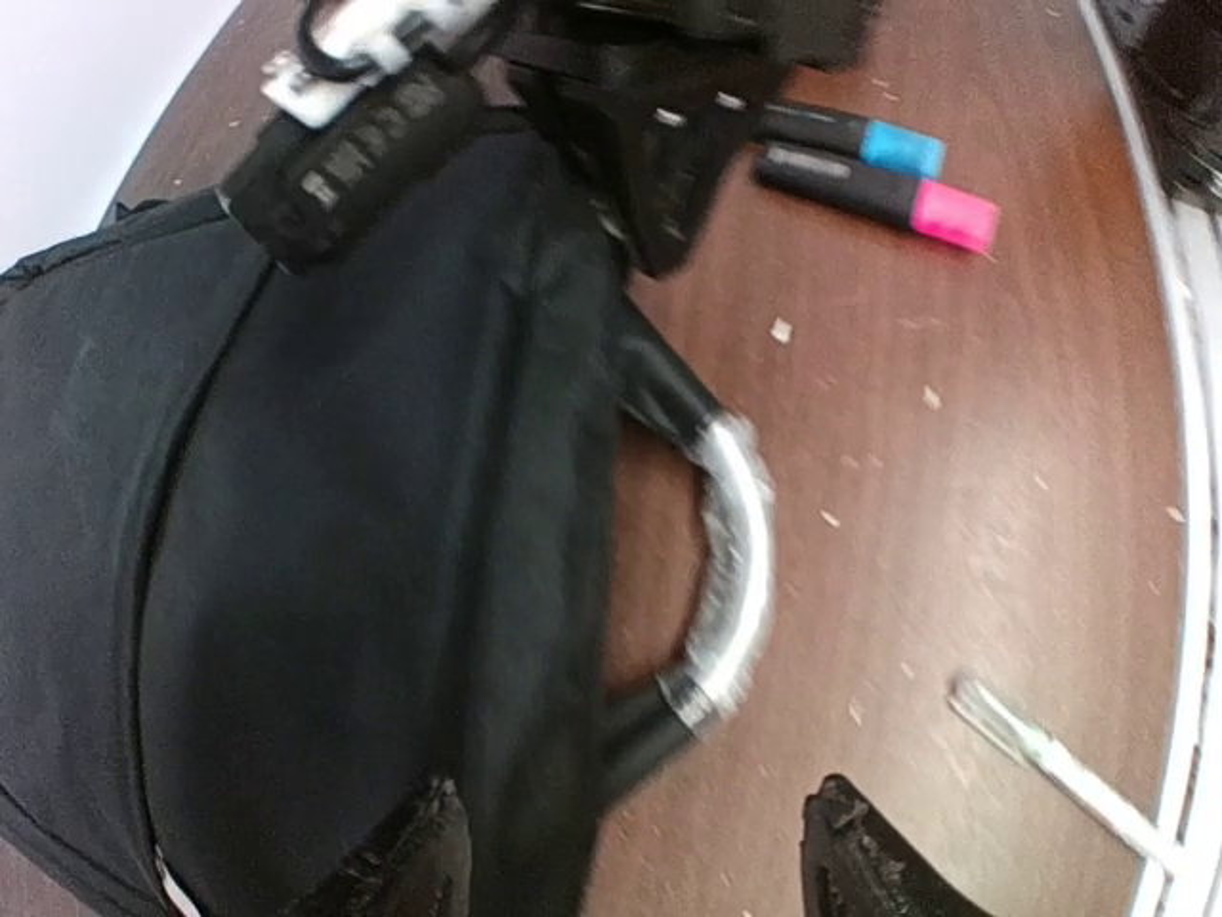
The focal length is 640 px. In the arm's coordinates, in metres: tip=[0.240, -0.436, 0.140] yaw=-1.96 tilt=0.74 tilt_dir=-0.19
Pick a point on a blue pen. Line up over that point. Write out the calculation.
Blue pen: at (892, 148)
Where the gripper would land: (697, 737)
Error right in the picture ≈ 0.097 m
Error up in the picture ≈ 0.232 m
Picture right, in the arm's axes = (cos(yaw), sin(yaw)) = (cos(-1.96), sin(-1.96)) = (-0.379, -0.925)
Picture up, in the arm's axes = (-sin(yaw), cos(yaw)) = (0.925, -0.379)
Move = error right × picture right + error up × picture up = 0.097 × (-0.379, -0.925) + 0.232 × (0.925, -0.379) = (0.178, -0.178) m
Goal = tip + move = (0.240, -0.436) + (0.178, -0.178) = (0.418, -0.614) m
Distance to move = √(0.178² + (-0.178)²) = 0.252 m
Lined up before the move (within 0.02 m)? 0.252 ≥ 0.02, so no
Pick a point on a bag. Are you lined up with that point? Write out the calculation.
Bag: at (308, 507)
Where the gripper would land: (697, 737)
Error right in the picture ≈ -0.091 m
Error up in the picture ≈ 0.061 m
Picture right, in the arm's axes = (cos(yaw), sin(yaw)) = (cos(-1.96), sin(-1.96)) = (-0.379, -0.925)
Picture up, in the arm's axes = (-sin(yaw), cos(yaw)) = (0.925, -0.379)
Move = error right × picture right + error up × picture up = -0.091 × (-0.379, -0.925) + 0.061 × (0.925, -0.379) = (0.091, 0.061) m
Goal = tip + move = (0.240, -0.436) + (0.091, 0.061) = (0.331, -0.375) m
Distance to move = √(0.091² + 0.061²) = 0.110 m
Lined up (within 0.02 m)? 0.110 ≥ 0.02, so no
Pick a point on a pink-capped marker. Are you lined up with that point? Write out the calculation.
Pink-capped marker: at (930, 209)
Where the gripper would land: (697, 737)
Error right in the picture ≈ 0.107 m
Error up in the picture ≈ 0.198 m
Picture right, in the arm's axes = (cos(yaw), sin(yaw)) = (cos(-1.96), sin(-1.96)) = (-0.379, -0.925)
Picture up, in the arm's axes = (-sin(yaw), cos(yaw)) = (0.925, -0.379)
Move = error right × picture right + error up × picture up = 0.107 × (-0.379, -0.925) + 0.198 × (0.925, -0.379) = (0.143, -0.174) m
Goal = tip + move = (0.240, -0.436) + (0.143, -0.174) = (0.383, -0.610) m
Distance to move = √(0.143² + (-0.174)²) = 0.225 m
Lined up (within 0.02 m)? 0.225 ≥ 0.02, so no
